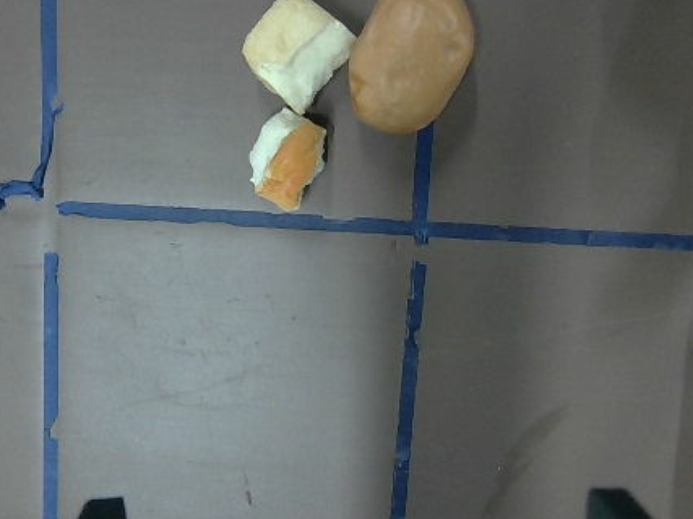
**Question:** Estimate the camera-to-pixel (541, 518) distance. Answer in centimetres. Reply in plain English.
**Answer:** Estimated at 52.6 cm.

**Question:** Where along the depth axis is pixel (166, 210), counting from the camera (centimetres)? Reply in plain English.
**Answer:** About 47.6 cm.

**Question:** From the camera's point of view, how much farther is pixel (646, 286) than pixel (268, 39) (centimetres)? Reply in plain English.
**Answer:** Around 7.6 cm deeper.

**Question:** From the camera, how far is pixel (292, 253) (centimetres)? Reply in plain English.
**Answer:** Close to 48.5 cm.

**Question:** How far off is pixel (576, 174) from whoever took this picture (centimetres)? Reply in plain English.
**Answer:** Looks like 48.2 cm.

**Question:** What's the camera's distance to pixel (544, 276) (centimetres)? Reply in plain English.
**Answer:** It's roughly 49.4 cm from the lens.

